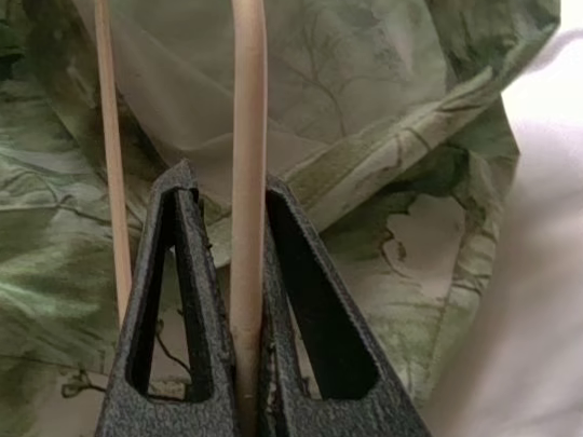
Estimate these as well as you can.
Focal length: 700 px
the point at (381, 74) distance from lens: 11.7 inches.
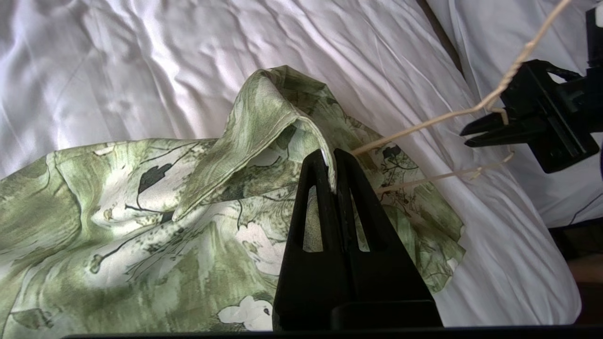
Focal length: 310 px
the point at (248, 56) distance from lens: 16.5 inches.
